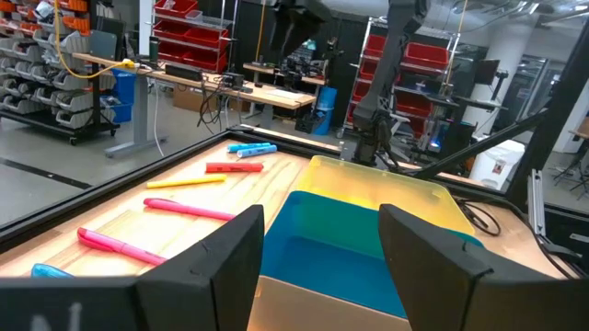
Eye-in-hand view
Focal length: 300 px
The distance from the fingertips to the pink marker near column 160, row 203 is 15.2 in.
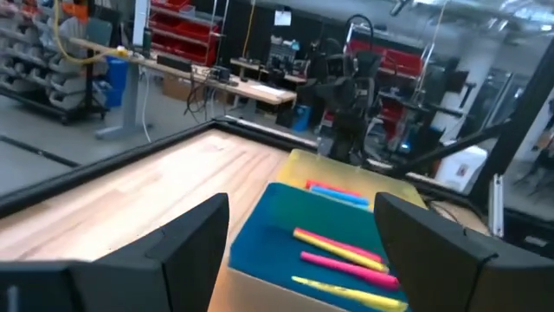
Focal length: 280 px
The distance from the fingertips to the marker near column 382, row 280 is 12.4 in.
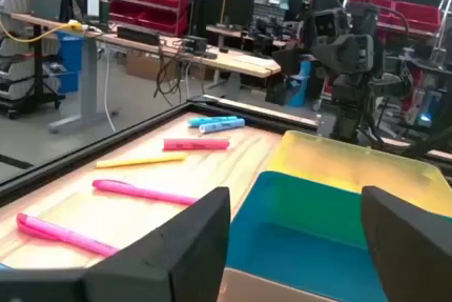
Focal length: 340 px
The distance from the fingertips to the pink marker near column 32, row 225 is 13.3 in.
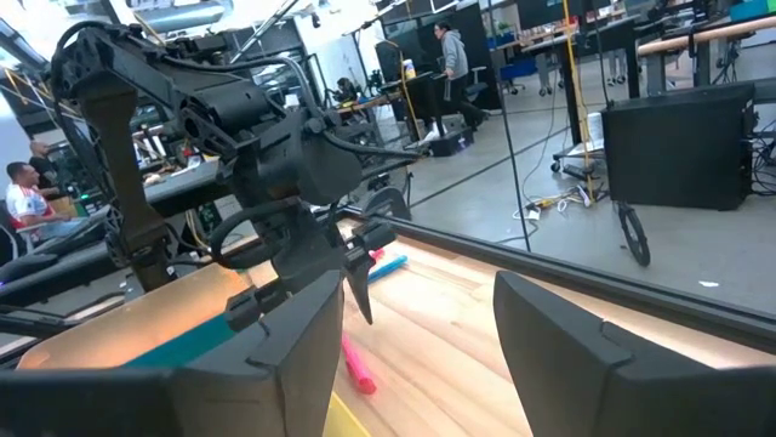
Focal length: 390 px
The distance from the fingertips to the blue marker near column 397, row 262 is 17.4 in.
